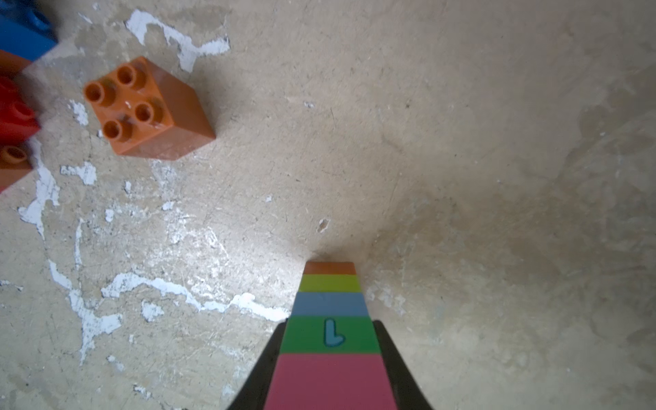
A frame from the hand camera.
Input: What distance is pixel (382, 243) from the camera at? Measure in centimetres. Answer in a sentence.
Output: The depth of pixel (382, 243) is 14.9 centimetres.
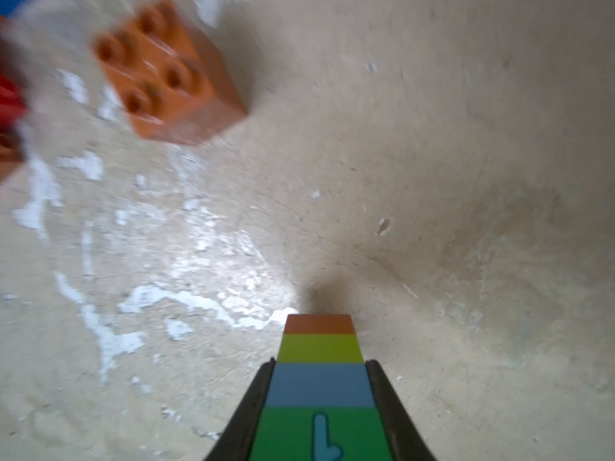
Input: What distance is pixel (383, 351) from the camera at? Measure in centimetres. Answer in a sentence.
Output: The depth of pixel (383, 351) is 14.6 centimetres.
